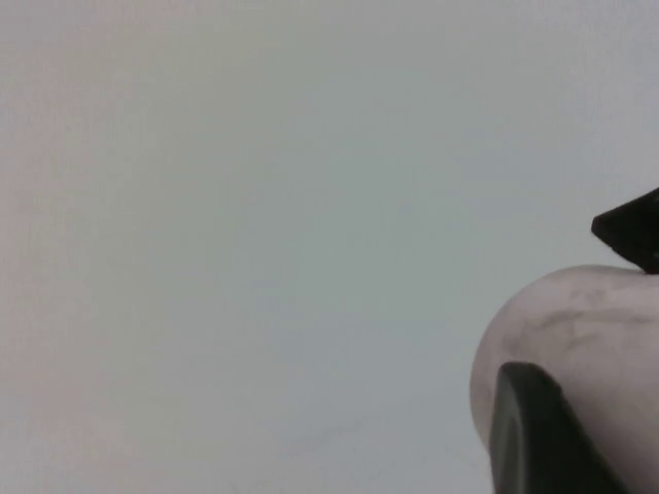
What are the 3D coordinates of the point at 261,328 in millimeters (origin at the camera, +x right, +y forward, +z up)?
(-37, 324, -39)

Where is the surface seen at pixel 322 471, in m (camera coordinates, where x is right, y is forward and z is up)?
(-0.005, 0.332, -0.115)

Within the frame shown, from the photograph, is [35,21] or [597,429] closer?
[597,429]

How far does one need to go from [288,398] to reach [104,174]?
149 mm

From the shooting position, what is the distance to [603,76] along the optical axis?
338mm

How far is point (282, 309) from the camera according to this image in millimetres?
324

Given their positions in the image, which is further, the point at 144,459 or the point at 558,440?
the point at 144,459

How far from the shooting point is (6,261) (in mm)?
321

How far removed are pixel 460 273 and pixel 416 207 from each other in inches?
1.66

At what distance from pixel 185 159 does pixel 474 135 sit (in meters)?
0.15

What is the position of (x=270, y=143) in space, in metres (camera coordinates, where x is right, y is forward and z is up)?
(-0.032, 0.324, 0.057)

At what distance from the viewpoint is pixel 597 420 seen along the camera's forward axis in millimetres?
114

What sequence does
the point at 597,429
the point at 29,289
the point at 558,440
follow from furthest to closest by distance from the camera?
the point at 29,289 > the point at 597,429 > the point at 558,440

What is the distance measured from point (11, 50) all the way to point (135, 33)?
6.3 cm

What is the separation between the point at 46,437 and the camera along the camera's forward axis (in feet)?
1.08

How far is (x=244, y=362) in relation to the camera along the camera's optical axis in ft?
1.06

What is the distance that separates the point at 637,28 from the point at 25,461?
399 mm

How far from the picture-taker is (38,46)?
1.059ft

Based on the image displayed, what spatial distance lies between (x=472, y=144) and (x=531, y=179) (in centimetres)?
3.7

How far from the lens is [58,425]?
0.33 m

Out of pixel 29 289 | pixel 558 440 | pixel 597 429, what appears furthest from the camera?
pixel 29 289

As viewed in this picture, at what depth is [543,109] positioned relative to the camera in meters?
0.33
